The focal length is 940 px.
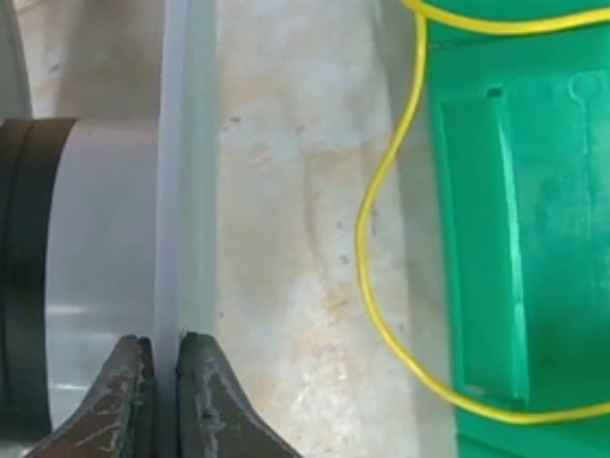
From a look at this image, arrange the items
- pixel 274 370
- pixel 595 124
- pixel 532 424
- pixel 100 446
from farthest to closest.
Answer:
pixel 274 370, pixel 595 124, pixel 532 424, pixel 100 446

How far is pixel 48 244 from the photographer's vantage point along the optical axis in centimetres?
18.3

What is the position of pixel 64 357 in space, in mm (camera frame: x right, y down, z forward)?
(-49, 26, 184)

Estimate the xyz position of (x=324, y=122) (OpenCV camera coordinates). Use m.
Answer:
(0.005, -0.036, 0.321)

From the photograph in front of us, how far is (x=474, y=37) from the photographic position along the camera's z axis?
0.272m

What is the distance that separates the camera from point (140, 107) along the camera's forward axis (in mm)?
323

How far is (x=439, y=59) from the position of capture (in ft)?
0.928

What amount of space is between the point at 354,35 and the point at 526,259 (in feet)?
0.307

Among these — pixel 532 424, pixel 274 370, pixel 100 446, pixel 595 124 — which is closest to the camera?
pixel 100 446

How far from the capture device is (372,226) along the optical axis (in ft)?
1.070

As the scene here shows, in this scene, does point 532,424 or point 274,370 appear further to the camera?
point 274,370

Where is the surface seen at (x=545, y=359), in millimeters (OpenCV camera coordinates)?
(79, 43, 324)

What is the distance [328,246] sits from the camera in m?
0.328

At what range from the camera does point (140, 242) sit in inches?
7.16

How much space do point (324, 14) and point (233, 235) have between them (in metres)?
0.081

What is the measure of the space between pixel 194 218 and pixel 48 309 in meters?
0.042

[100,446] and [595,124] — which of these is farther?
[595,124]

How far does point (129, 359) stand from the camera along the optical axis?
0.415 ft

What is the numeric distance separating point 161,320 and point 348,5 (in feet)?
0.655

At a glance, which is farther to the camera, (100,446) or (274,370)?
(274,370)

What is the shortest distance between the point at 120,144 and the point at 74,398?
0.053 meters

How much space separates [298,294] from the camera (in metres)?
0.332

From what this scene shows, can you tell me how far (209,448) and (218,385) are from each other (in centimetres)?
2.1
